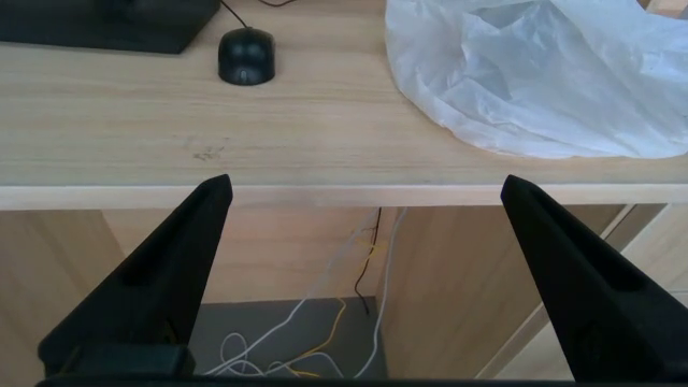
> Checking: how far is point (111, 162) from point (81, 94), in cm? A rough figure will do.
about 11 centimetres
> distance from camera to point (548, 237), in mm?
about 99 millimetres
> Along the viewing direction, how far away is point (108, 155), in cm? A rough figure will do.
about 23 centimetres
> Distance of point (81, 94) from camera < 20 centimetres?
no
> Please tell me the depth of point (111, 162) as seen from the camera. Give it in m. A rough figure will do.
about 0.23 metres
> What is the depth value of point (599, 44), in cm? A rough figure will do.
about 20 centimetres
